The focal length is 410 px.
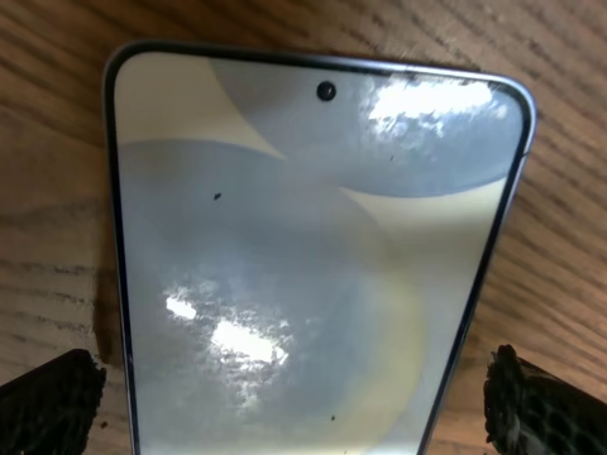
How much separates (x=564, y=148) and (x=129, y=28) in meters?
0.088

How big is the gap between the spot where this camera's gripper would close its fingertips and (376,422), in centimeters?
2.5

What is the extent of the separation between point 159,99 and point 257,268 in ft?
0.118

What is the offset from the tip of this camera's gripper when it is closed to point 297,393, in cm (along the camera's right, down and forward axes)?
(0.1, 0.5, 0.1)

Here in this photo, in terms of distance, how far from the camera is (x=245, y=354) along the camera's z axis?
0.299 ft

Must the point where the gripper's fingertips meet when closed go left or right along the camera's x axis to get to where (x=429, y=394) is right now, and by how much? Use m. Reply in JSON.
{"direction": "right", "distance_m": 0.032}

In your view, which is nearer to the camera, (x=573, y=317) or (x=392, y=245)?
(x=392, y=245)

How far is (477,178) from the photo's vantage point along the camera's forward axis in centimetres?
7.5

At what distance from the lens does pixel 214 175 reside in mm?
74

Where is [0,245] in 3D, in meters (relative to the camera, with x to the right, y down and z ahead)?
(-0.066, 0.004, 0.087)

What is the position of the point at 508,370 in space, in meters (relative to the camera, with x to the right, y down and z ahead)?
(0.046, 0.032, 0.092)

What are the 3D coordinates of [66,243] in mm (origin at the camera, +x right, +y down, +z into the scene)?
(-51, 3, 88)

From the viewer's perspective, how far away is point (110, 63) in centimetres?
6.7

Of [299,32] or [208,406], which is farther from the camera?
[208,406]

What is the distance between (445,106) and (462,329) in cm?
4.9

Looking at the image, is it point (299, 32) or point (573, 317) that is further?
point (573, 317)

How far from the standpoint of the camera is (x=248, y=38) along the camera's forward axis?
7.4 centimetres

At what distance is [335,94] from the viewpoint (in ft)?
0.227

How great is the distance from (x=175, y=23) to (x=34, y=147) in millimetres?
37

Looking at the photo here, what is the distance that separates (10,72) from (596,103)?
11.2 centimetres

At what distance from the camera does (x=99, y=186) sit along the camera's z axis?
0.083 meters

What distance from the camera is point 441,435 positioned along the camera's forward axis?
0.118 m

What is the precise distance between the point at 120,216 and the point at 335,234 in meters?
0.041

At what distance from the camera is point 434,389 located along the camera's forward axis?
0.097m
